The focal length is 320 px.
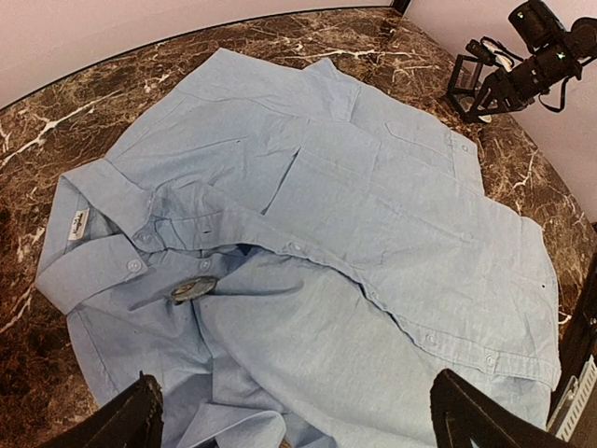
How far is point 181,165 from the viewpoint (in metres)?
0.304

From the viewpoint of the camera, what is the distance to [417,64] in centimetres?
51.6

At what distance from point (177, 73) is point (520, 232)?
0.534 metres

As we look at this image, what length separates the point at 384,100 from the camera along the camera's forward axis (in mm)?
433

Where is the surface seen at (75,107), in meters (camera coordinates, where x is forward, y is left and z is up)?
(0.324, 0.273, 0.148)

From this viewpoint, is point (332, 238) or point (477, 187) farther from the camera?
point (477, 187)

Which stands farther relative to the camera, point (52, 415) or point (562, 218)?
point (562, 218)

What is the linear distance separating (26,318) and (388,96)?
53.0 cm

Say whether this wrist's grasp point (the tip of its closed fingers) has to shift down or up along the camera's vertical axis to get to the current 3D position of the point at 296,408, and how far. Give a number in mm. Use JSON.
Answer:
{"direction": "down", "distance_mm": 68}

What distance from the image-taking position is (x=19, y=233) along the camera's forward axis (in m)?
0.247

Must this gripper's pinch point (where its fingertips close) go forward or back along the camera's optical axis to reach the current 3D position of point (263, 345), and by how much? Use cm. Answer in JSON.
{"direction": "forward", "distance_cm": 12.2}

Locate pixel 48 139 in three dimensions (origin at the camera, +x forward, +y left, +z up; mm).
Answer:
(298, 290, 102)

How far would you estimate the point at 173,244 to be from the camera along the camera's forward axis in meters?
0.277

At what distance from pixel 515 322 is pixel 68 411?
0.484 m

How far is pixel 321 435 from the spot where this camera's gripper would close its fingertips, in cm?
13.1

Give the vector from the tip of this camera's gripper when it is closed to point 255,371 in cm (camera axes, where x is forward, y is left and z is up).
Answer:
(10.8, 2.6, -4.5)

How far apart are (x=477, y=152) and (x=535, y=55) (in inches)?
7.39

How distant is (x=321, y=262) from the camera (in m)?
0.249

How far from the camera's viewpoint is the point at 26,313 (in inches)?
8.67

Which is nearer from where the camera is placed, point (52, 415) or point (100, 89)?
point (52, 415)

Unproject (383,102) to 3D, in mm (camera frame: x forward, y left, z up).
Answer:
(430, -136, 179)

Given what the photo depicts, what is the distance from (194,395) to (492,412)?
0.739 ft

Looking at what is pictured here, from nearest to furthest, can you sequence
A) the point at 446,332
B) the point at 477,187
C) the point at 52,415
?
the point at 52,415 < the point at 446,332 < the point at 477,187

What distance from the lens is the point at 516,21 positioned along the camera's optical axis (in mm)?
332

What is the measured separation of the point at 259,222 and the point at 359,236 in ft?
0.381

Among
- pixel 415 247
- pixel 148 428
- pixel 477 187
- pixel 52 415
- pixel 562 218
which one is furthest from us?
pixel 562 218

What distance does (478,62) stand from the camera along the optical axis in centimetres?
43.7
